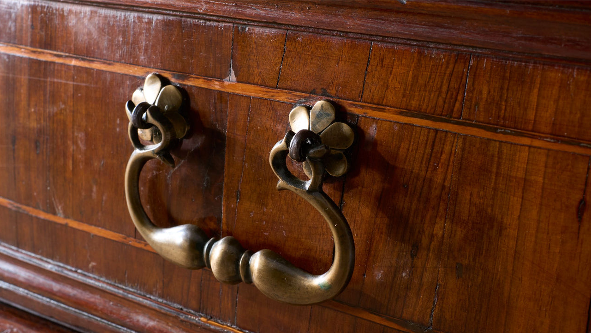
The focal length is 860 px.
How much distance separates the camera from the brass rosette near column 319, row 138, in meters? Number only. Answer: 0.366
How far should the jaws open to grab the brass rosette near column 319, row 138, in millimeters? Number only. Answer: 35
